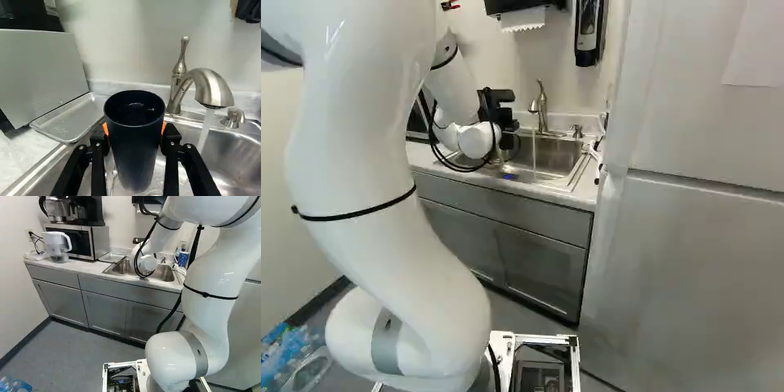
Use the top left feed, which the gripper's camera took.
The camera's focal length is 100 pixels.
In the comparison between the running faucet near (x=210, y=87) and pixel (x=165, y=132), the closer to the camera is pixel (x=165, y=132).
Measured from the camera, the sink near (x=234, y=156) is 320 mm away.
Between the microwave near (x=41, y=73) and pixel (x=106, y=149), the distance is 418 mm.
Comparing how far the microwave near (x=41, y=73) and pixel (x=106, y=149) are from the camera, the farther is the microwave near (x=41, y=73).
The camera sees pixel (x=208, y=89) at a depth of 155 mm.
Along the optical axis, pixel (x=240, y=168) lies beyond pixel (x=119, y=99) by 151 mm.
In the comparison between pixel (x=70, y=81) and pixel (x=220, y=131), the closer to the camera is pixel (x=220, y=131).
